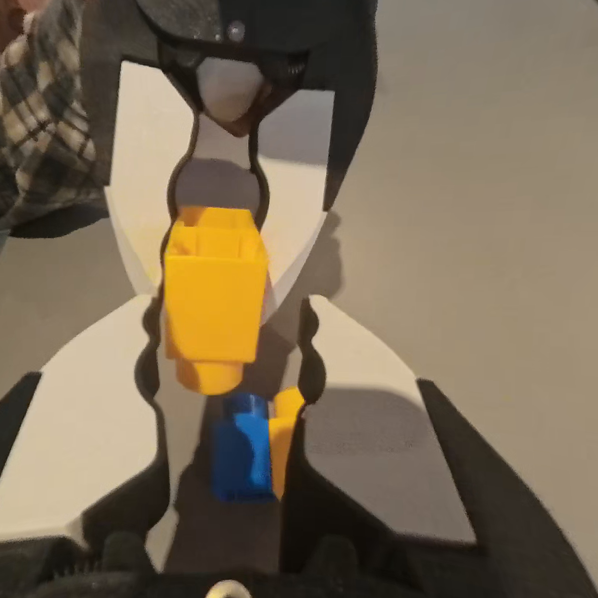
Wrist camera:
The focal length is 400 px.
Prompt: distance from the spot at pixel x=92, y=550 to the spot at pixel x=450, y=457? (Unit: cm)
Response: approx. 6.4 centimetres

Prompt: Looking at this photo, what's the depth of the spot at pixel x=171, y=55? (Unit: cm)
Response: approx. 14.1 centimetres

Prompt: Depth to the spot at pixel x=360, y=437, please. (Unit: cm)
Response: approx. 7.9 centimetres

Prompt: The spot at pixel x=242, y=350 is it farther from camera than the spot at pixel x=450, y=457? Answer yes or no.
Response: yes

